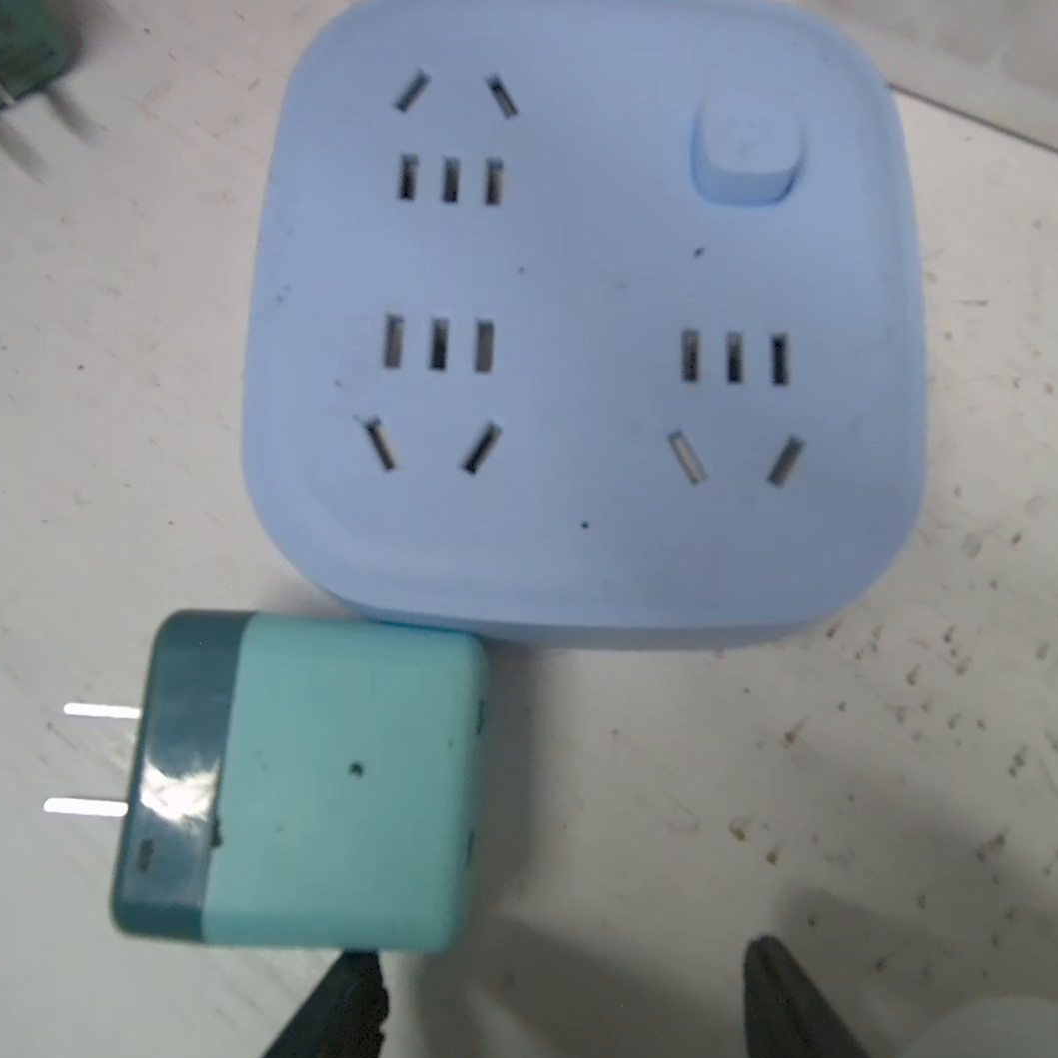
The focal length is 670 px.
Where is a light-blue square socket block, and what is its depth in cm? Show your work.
Position in the image: (583, 431)
Opposite edges: (251, 322), (921, 322)
Span in pixels = 921 - 251 = 670 px
Real span ≈ 9.6 cm
Distance = focal length × real span / span in pixels = 670 × 9.6 / 670 = 9.6 cm
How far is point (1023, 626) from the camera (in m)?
0.120
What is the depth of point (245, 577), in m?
0.119
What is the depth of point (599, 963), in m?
0.109
